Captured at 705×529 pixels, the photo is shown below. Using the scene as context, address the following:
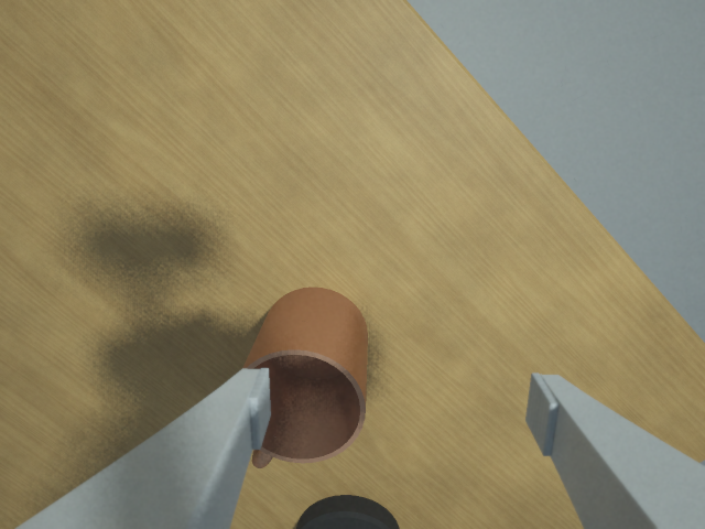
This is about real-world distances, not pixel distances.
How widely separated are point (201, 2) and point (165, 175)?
0.351 ft

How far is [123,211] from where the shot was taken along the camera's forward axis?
0.340 meters

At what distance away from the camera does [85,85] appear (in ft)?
1.027

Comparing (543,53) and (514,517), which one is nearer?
(514,517)

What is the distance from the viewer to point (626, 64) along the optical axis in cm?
93.6

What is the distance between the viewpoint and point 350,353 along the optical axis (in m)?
0.294

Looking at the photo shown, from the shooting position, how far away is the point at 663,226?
1.038 m

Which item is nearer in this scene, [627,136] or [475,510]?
[475,510]

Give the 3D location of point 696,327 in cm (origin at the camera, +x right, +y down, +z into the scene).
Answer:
(76.2, 14.0, 111.3)

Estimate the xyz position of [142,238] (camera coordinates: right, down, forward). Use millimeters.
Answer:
(-144, -18, 346)

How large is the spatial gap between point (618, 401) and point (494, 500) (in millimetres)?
128

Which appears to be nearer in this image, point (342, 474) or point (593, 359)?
point (593, 359)

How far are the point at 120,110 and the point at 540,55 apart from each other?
846 millimetres

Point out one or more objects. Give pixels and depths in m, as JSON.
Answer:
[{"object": "mug", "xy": [308, 384], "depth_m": 0.369}]

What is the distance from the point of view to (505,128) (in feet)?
1.020

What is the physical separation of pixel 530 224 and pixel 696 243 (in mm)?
934

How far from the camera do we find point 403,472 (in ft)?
1.331

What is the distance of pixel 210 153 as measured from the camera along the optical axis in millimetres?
324
